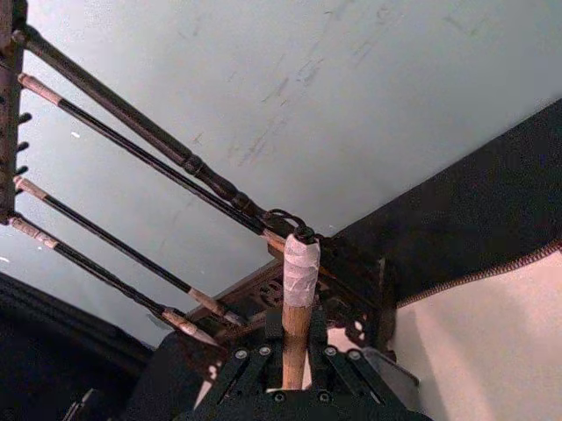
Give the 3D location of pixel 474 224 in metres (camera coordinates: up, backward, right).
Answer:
(-0.012, -0.281, 0.160)

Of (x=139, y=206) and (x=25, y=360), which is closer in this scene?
(x=139, y=206)

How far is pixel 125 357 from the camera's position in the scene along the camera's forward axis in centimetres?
101.0

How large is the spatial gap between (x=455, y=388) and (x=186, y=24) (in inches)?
14.75

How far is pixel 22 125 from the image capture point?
0.506 metres

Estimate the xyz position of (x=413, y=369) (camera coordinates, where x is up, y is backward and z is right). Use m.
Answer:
(-0.113, -0.243, 0.095)

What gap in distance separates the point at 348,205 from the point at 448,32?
0.218 metres

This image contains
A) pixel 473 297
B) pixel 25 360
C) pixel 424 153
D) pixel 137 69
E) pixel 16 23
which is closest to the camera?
pixel 16 23

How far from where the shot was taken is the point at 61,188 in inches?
23.33

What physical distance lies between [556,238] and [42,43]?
1.099ft

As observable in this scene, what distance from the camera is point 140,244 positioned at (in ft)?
2.135

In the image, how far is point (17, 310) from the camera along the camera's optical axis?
938 millimetres

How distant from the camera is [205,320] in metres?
0.408

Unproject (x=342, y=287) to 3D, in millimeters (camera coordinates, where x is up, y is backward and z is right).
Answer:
(-59, -265, 49)

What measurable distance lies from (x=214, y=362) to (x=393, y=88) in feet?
1.250

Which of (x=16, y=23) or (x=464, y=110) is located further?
(x=464, y=110)

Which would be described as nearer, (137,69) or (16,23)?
(16,23)

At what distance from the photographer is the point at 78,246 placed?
72.6 cm

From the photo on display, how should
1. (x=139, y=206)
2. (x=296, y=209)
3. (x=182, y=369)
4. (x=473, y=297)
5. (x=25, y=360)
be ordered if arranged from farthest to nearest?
(x=25, y=360) → (x=182, y=369) → (x=139, y=206) → (x=296, y=209) → (x=473, y=297)

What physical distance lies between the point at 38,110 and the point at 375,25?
0.453 m

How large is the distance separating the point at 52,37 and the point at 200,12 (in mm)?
193

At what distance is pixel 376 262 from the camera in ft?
1.030

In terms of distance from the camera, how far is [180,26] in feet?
1.111
